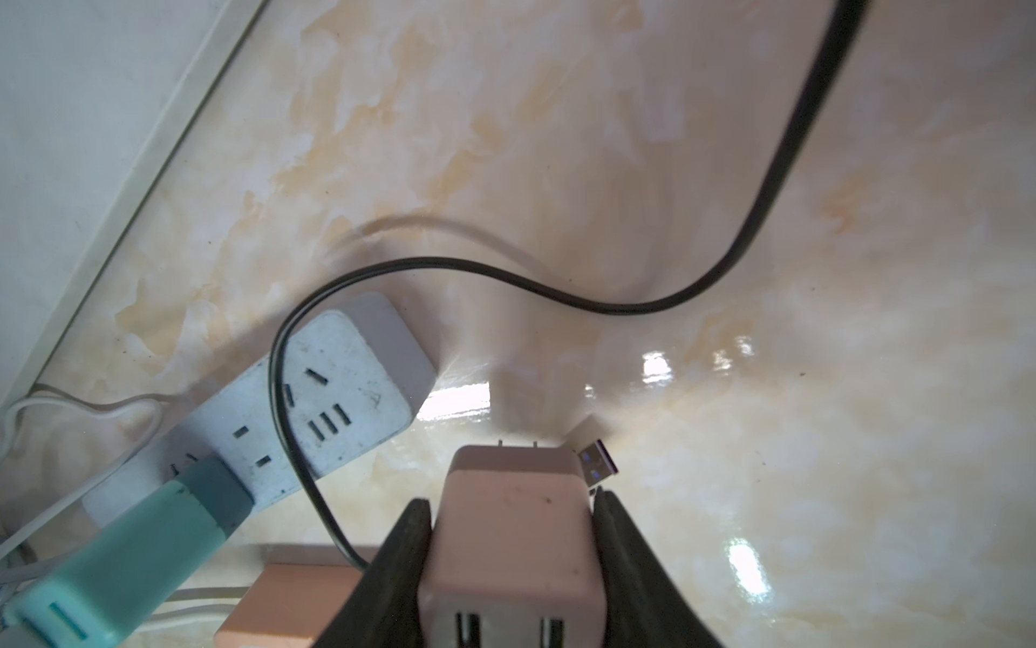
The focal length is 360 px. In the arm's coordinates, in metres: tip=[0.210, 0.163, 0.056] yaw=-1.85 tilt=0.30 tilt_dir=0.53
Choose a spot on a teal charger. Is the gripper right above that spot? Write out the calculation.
Teal charger: pixel (84, 608)
Going straight down, the gripper lands at: (510, 523)
Offset right in the image ~ -0.112 m
Offset up in the image ~ -0.025 m
Image right, in the arm's axes = (cos(yaw), sin(yaw)) = (cos(-1.85), sin(-1.85)) = (-0.276, -0.961)
Image up, in the arm's axes = (-sin(yaw), cos(yaw)) = (0.961, -0.276)
Move = offset right * image right + offset up * image up = -0.112 * (-0.276, -0.961) + (-0.025) * (0.961, -0.276) = (0.007, 0.115) m
New position = tip + move = (0.210, 0.163) + (0.007, 0.115) = (0.217, 0.278) m
Length of the move = sqrt(0.007**2 + 0.115**2) = 0.115 m
Lined up (within 0.02 m)? 0.115 >= 0.02, so no
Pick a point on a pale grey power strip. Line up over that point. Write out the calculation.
Pale grey power strip: pixel (358, 368)
Going straight down, the gripper lands at: (510, 523)
Offset right in the image ~ -0.056 m
Offset up in the image ~ 0.026 m
Image right, in the arm's axes = (cos(yaw), sin(yaw)) = (cos(-1.85), sin(-1.85)) = (-0.276, -0.961)
Image up, in the arm's axes = (-sin(yaw), cos(yaw)) = (0.961, -0.276)
Move = offset right * image right + offset up * image up = -0.056 * (-0.276, -0.961) + 0.026 * (0.961, -0.276) = (0.040, 0.047) m
New position = tip + move = (0.210, 0.163) + (0.040, 0.047) = (0.250, 0.210) m
Length of the move = sqrt(0.040**2 + 0.047**2) = 0.062 m
Lined up before moving (within 0.02 m)? 0.062 >= 0.02, so no
